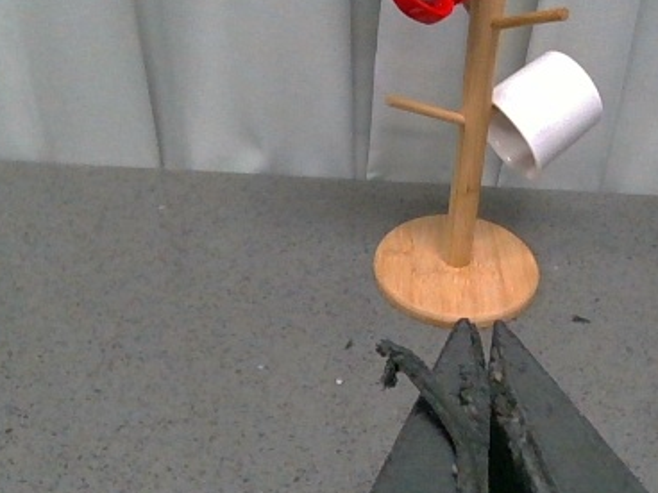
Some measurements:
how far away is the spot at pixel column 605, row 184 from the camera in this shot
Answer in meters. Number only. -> 0.670
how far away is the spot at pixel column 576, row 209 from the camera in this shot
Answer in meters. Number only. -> 0.642
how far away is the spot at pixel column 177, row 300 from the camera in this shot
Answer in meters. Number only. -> 0.542
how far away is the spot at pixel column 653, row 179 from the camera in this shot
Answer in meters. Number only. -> 0.661
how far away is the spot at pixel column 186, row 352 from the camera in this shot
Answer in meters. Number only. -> 0.499
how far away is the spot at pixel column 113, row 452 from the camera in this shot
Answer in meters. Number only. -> 0.434
